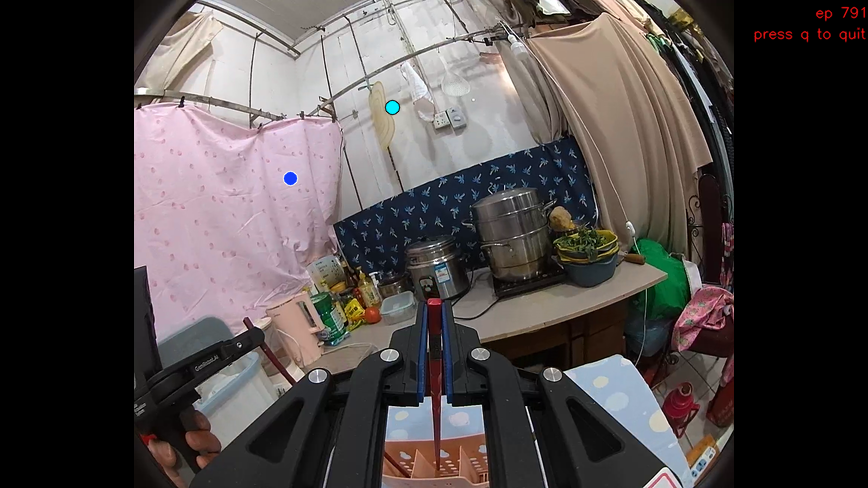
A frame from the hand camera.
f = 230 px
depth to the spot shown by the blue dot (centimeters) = 98.1
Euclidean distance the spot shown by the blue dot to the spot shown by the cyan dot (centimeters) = 72.8
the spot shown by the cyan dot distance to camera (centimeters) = 119.0
